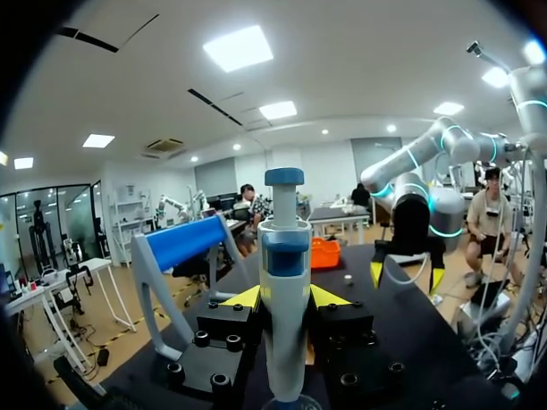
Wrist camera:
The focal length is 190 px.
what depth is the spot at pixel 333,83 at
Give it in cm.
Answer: 233.1 centimeters
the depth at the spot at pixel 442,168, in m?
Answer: 4.148 meters
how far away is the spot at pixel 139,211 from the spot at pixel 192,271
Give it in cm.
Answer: 361.1 centimeters
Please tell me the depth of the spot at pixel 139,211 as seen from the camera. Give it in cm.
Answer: 404.2 centimeters
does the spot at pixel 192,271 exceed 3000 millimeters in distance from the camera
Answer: No
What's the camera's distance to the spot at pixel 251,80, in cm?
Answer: 215.6 centimeters
